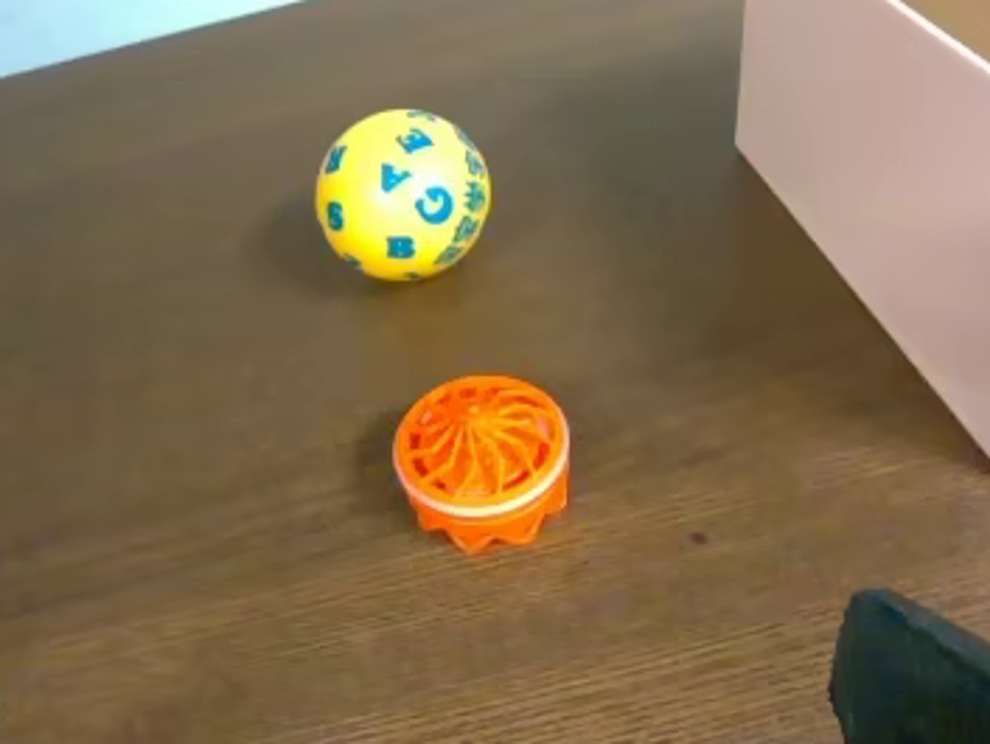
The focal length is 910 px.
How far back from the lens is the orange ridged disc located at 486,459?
10.3 in
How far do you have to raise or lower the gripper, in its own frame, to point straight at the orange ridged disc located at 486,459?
down: 3.0 in
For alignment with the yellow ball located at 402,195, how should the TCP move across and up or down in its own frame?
left: 0.2 in and down: 1.1 in
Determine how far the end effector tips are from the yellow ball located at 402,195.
9.3 in
